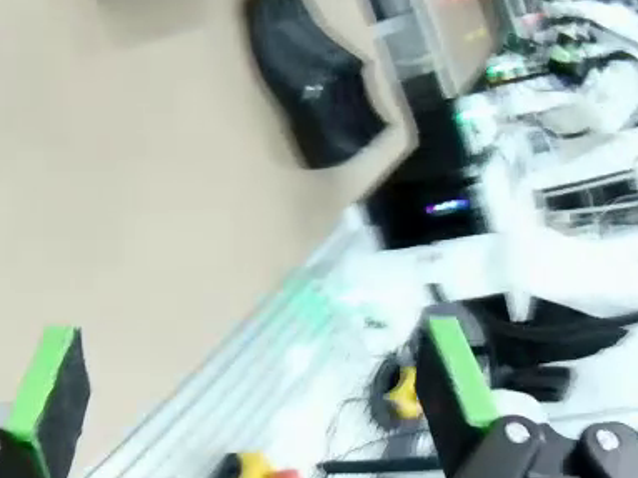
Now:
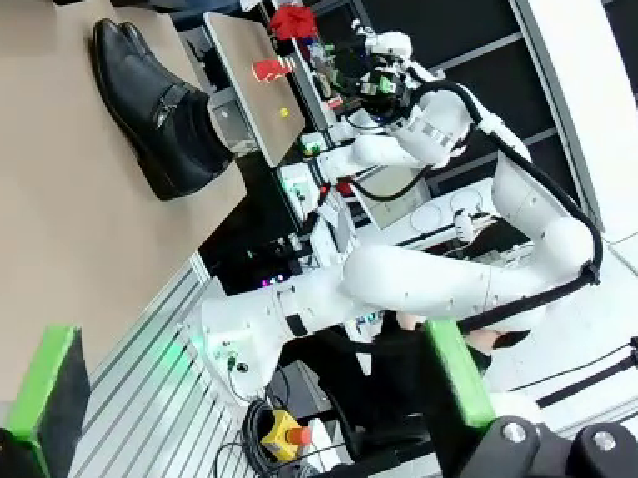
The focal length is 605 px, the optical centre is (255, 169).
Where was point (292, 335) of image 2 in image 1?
[432, 301]
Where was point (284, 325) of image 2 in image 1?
[424, 291]
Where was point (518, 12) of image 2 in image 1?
out of view
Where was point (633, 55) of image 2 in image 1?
out of view
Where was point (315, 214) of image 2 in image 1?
[491, 147]
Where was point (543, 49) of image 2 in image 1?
out of view
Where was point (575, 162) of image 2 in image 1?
out of view
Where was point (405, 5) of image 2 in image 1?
out of view
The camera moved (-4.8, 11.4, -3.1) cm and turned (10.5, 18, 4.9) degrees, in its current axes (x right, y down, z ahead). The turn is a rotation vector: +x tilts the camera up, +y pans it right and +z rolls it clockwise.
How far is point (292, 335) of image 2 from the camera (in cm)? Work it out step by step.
In image 1: (432, 301)
Lens distortion: too large to triangulate
Depth ~ 106.1 cm
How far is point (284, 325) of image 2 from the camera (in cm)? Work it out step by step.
In image 1: (424, 291)
Lens distortion: too large to triangulate
Depth ~ 104.4 cm
